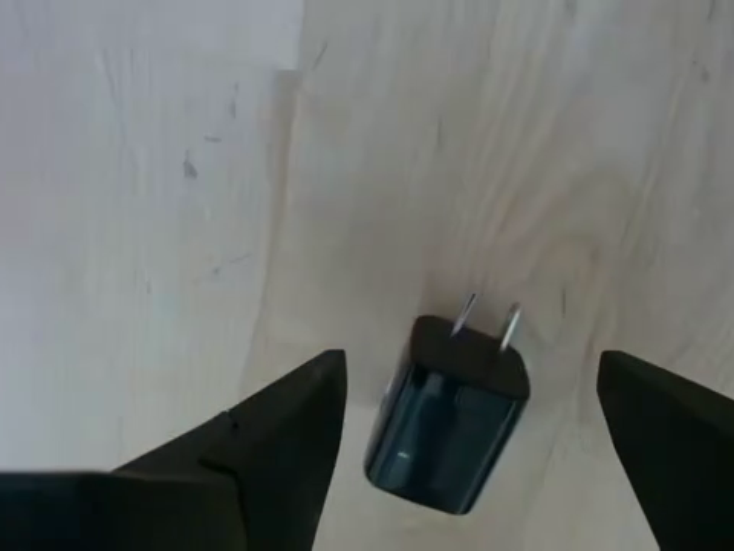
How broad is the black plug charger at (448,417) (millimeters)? Roughly 30 millimeters.
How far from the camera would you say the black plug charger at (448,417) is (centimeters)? Roughly 11.5 centimeters.
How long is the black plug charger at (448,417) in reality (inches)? That's around 1.8 inches.
